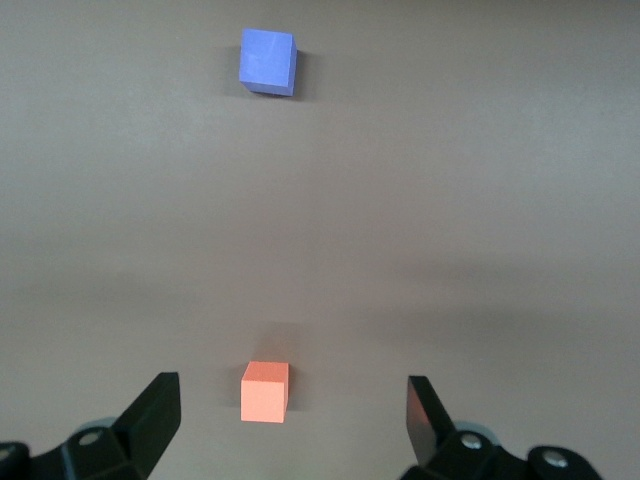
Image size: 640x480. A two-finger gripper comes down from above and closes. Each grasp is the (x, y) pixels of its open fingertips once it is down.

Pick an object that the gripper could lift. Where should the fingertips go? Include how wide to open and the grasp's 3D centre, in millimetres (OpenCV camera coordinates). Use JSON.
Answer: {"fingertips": [[239, 388], [292, 391]], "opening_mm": 78, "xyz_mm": [-82, 216, 561]}

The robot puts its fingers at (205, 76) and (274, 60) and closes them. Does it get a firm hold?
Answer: No

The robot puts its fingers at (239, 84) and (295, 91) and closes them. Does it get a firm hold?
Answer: Yes

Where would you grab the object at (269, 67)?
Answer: [[238, 61], [301, 67]]

